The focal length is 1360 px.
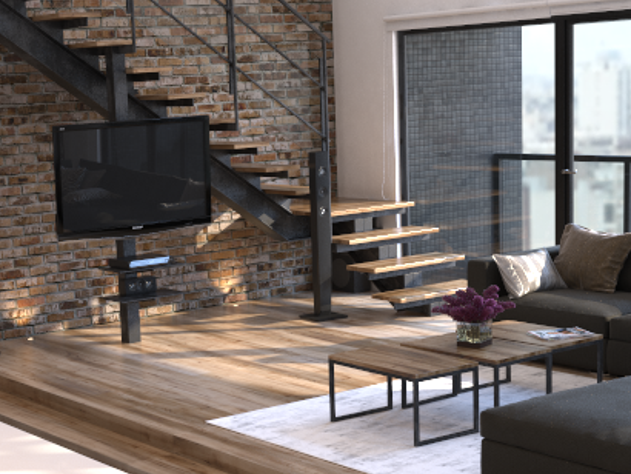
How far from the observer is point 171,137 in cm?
915

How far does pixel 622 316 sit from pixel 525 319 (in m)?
0.65

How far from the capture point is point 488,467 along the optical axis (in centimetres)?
577

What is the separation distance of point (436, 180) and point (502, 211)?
0.69 metres

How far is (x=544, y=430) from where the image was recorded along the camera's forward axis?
18.1ft

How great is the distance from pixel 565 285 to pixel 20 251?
3.73 metres

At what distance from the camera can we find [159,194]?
914cm

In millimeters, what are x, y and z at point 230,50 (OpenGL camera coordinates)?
(-588, 1272, -9388)

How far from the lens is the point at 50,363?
28.3ft

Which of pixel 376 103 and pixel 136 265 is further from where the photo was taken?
pixel 376 103

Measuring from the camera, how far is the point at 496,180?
1008 centimetres

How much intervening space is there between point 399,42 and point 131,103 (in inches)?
91.0

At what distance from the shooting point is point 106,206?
8.89 meters

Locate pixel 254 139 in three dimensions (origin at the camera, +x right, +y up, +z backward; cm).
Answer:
(-48, 76, -1078)

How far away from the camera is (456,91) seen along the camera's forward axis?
10.3 meters

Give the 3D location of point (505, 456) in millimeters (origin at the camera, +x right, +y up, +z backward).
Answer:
(775, -902, -5686)

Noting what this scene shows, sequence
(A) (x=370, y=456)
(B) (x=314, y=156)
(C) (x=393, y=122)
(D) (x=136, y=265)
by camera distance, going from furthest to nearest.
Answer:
(C) (x=393, y=122)
(B) (x=314, y=156)
(D) (x=136, y=265)
(A) (x=370, y=456)

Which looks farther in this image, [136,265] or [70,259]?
[70,259]

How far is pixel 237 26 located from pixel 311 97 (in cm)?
81

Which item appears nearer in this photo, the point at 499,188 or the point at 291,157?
the point at 499,188

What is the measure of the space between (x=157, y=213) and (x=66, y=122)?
114 cm

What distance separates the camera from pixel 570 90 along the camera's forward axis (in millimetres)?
9497

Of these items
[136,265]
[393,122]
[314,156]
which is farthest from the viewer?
[393,122]
